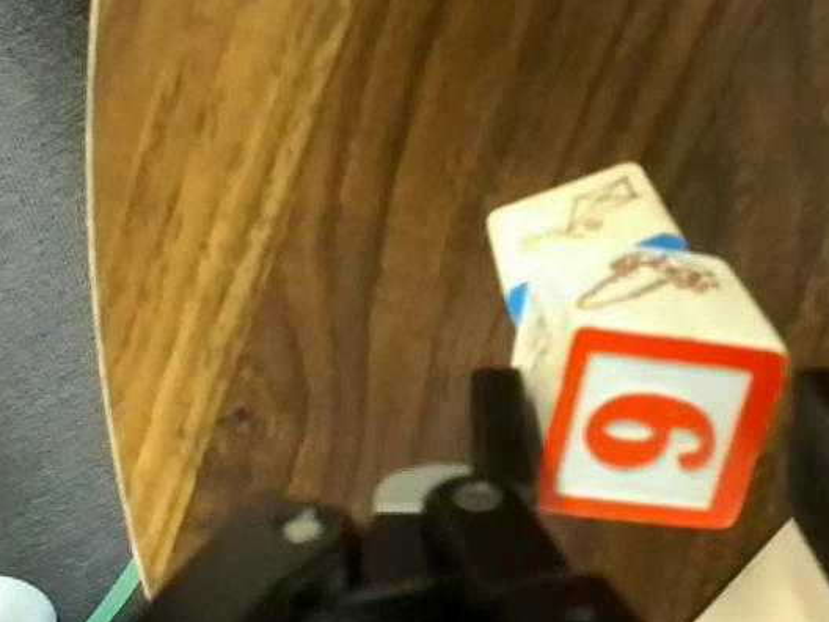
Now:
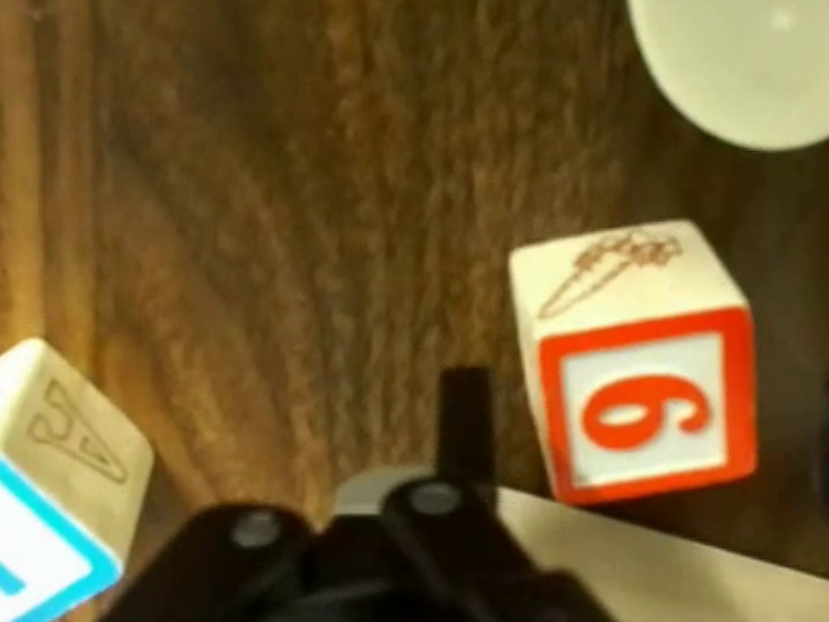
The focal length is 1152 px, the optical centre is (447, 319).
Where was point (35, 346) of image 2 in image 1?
[628, 170]
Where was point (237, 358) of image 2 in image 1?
[787, 221]
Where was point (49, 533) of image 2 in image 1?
hidden
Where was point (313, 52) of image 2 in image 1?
out of view
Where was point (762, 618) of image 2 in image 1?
out of view
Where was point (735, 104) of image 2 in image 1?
out of view
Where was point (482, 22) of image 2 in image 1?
out of view
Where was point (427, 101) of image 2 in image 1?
out of view
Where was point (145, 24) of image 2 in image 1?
out of view
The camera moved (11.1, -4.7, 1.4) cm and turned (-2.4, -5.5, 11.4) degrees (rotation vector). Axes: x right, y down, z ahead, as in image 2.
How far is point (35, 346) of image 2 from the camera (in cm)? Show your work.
Same point in image 1: (628, 170)
Lens distortion: small
Corrected for the turn = (628, 170) rotated by (2.4, 5.5, -11.4) degrees = (705, 73)
Shift in x = 705 - 35 = 670 px
Pixels from centre = 705 - 447 = 258 px
Depth = (focal length * move right - pixels from centre * move ahead) / shift = (1152 * 11.1 - 258 * 1.4) / 670 = (12787.2 - 361.2) / 670 = 12426 / 670 = 18.5 cm
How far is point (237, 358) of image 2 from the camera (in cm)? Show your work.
Same point in image 1: (787, 221)
Lens distortion: small
Corrected for the turn = (787, 221) rotated by (2.4, 5.5, -11.4) degrees = (880, 89)
Shift in x = 880 - 237 = 643 px
Pixels from centre = 880 - 447 = 433 px
Depth = (focal length * move right - pixels from centre * move ahead) / shift = (1152 * 11.1 - 433 * 1.4) / 643 = (12787.2 - 606.2) / 643 = 12181 / 643 = 18.9 cm
